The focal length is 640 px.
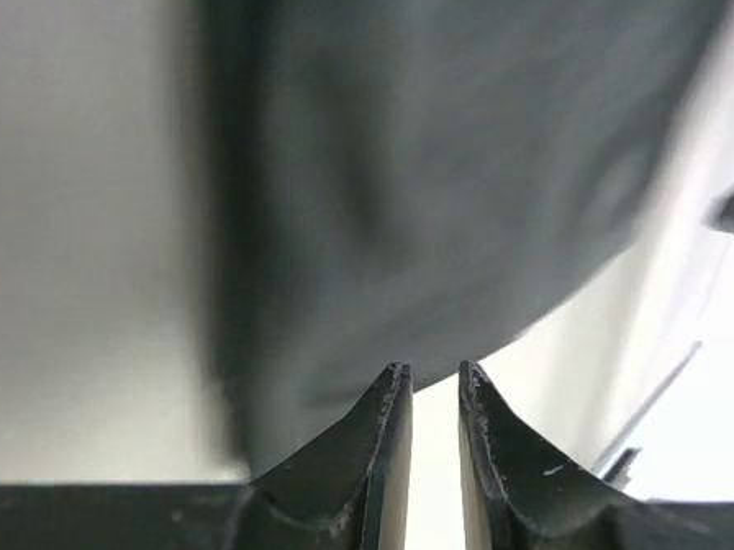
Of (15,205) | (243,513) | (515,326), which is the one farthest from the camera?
(515,326)

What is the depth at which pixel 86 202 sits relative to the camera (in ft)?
0.415

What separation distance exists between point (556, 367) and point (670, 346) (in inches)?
13.13

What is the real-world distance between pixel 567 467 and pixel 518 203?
16.5 centimetres

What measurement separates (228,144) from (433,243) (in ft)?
0.267

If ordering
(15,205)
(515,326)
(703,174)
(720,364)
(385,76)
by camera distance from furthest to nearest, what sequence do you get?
(720,364), (703,174), (515,326), (385,76), (15,205)

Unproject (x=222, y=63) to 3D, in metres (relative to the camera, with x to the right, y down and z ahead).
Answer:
(-0.028, -0.041, 0.129)

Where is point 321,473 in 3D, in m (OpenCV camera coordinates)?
(-0.006, 0.026, 0.084)

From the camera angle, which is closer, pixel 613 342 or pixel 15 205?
pixel 15 205

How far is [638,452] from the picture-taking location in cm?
68.7

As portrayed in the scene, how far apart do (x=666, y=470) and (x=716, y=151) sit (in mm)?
587

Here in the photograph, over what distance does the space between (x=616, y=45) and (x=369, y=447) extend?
218 millimetres

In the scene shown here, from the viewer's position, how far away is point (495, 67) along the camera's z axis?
19.0 cm

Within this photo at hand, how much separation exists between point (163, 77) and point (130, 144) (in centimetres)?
1.4

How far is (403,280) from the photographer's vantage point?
0.637 feet

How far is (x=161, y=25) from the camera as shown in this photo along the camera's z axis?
0.124 meters

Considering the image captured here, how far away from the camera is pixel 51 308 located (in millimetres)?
130

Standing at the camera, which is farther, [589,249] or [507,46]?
[589,249]

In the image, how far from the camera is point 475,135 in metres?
0.198

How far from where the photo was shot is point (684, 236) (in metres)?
0.494

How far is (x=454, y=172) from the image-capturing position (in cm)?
19.8

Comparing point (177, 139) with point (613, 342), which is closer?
point (177, 139)

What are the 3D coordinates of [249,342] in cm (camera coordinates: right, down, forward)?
(-2.8, 1.6, 15.6)
